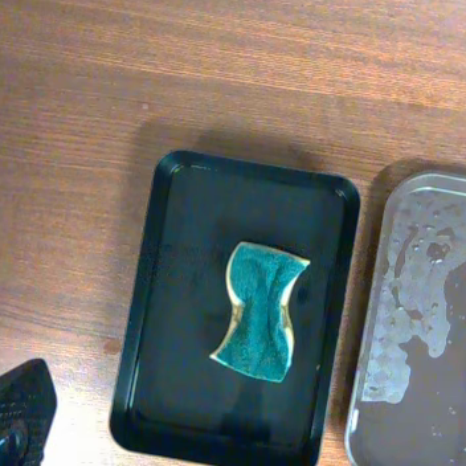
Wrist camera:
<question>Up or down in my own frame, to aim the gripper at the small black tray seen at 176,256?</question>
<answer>down</answer>
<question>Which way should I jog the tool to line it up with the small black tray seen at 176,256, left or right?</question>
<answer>left</answer>
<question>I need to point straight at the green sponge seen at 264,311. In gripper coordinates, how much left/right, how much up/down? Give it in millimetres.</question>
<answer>left: 5 millimetres and down: 168 millimetres</answer>
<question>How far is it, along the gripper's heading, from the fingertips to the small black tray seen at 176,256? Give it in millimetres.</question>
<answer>297 millimetres</answer>
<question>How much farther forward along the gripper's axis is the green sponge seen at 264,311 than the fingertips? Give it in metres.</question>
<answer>0.248 metres</answer>
